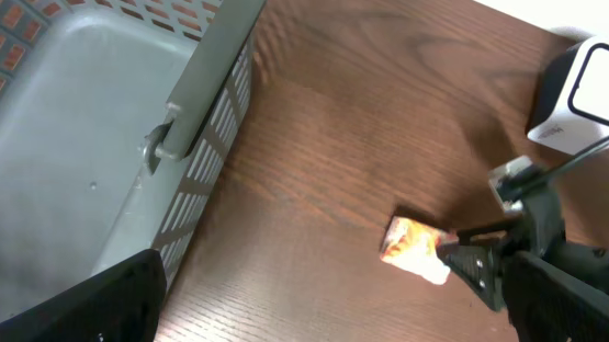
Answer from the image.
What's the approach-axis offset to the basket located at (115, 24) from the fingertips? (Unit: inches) ~14.0 in
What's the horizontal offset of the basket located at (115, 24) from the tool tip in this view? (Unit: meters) left by 0.250 m
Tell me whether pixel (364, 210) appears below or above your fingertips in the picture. above
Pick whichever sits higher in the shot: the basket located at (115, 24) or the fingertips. the basket located at (115, 24)
